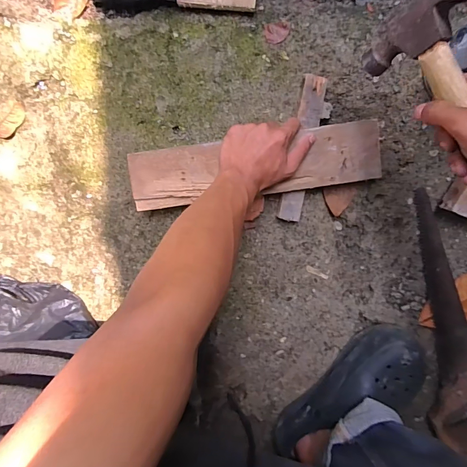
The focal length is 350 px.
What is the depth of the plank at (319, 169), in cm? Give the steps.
Endpoints: (131, 185), (380, 148)
Actual size ≈ 35.6 cm
Size in pixels = √((380 - 131)² + (185 - 148)²) = 252 px
Depth = focal length × actual size / size in pixels = 350 × 35.6 / 252 = 49.4 cm
